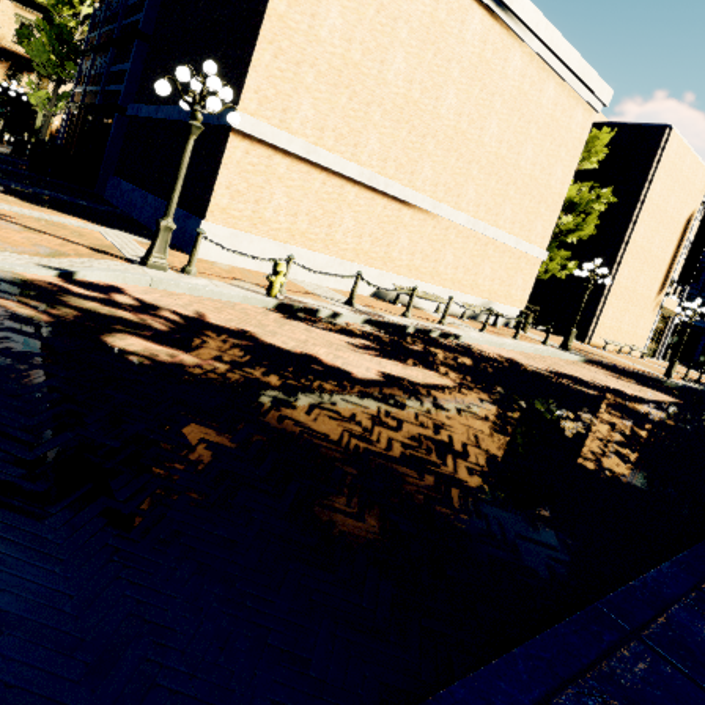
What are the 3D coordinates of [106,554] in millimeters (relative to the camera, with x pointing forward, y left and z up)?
(2692, 1197, -965)

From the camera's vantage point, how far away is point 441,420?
250 inches

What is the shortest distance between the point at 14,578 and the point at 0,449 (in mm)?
1094

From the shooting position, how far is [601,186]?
1009 inches

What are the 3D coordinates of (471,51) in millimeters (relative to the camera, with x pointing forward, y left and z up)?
(14270, -3671, 9305)

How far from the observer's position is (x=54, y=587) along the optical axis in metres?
2.43

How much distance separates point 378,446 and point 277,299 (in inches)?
215

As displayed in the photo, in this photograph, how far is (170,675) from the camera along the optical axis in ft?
7.25

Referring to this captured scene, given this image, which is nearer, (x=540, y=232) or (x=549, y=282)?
(x=540, y=232)

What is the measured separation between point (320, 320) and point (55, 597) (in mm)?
7878

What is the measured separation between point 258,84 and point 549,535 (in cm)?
1106

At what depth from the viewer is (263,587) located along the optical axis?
110 inches

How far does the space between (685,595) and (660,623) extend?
25.5 inches

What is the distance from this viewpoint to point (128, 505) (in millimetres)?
3079

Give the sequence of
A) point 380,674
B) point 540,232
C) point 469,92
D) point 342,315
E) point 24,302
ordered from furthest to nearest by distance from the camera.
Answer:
point 540,232
point 469,92
point 342,315
point 24,302
point 380,674

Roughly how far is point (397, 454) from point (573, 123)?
1871cm

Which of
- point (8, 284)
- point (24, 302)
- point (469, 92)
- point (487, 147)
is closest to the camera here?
point (24, 302)

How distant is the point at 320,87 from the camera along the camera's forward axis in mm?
12046

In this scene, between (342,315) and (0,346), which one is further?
(342,315)

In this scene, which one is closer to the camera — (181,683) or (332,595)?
(181,683)

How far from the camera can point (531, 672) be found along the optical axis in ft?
8.45

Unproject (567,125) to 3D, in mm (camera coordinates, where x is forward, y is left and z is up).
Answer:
(18236, -8409, 8928)

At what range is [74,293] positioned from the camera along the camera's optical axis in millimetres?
6621
